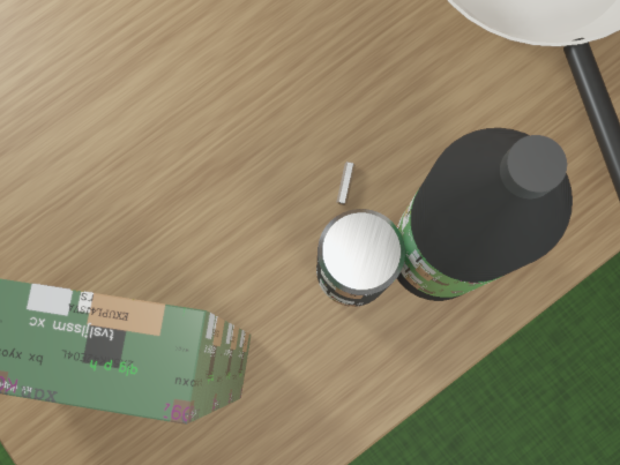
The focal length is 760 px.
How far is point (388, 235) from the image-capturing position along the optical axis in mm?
576

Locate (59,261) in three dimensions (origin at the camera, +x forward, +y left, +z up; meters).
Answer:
(0.696, 0.231, -0.027)

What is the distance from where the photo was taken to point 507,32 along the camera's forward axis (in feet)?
2.375

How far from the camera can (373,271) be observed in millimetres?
572

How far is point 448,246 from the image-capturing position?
46.3 centimetres

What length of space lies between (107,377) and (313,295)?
329mm

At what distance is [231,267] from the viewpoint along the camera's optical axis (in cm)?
69.5

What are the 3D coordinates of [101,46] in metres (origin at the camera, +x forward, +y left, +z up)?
(0.732, 0.202, 0.180)

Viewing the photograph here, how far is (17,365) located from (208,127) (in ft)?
1.248

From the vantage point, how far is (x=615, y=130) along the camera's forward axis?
0.653 metres

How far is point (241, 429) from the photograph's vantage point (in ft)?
2.199

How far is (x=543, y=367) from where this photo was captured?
1.280m

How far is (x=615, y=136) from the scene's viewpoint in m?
0.652

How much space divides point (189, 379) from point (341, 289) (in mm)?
214

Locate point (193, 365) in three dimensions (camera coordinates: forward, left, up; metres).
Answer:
(0.379, 0.058, -0.066)

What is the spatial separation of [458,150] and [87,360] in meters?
0.244
